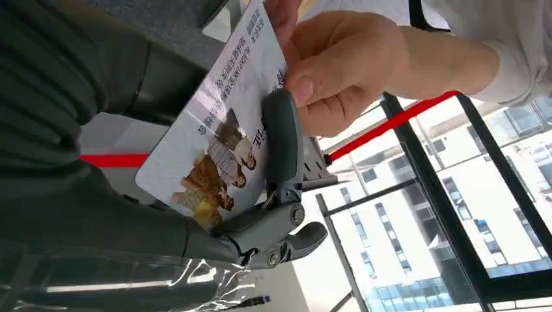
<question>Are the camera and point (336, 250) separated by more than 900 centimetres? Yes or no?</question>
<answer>no</answer>
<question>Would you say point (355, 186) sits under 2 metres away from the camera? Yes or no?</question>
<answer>no</answer>
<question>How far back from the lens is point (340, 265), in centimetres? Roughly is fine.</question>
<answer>376</answer>
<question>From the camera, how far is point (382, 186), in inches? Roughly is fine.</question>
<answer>144</answer>
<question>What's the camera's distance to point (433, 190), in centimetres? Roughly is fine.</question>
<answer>304</answer>
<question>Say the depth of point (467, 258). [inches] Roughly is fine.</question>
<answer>110</answer>
